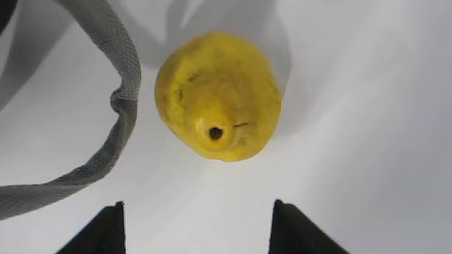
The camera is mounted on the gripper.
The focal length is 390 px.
Looking at the gripper, is the pear off to its left or its right? Answer: right
What advance is still needed to bring the fingertips level with the pear? Give it in inches. Roughly is fine. Number only. Answer: 3
